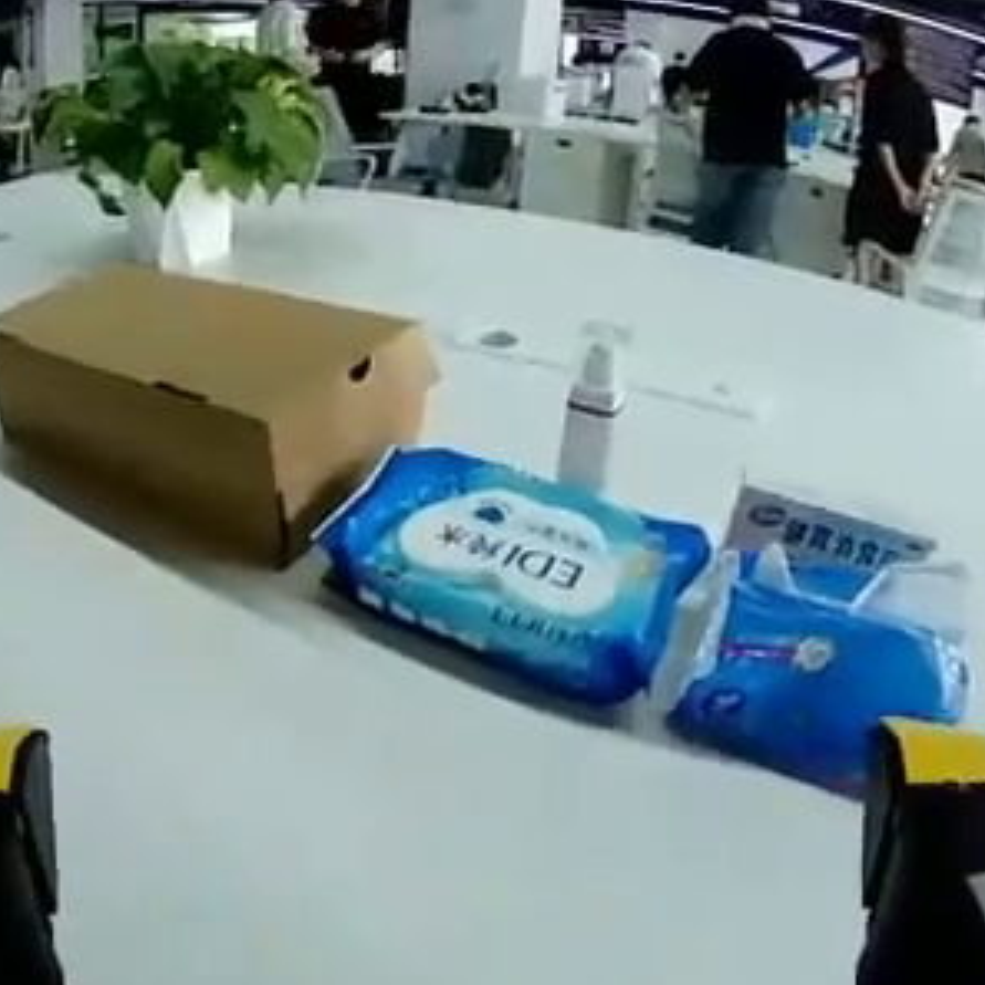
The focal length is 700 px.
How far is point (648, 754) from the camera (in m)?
0.269
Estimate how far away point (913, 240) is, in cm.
225.2
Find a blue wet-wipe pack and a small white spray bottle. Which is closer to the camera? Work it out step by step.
Blue wet-wipe pack: at (509, 562), depth ~ 32.7 cm
Small white spray bottle: at (598, 393), depth ~ 36.3 cm
Depths: 32.7 < 36.3
Closer: blue wet-wipe pack
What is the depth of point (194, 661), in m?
0.301
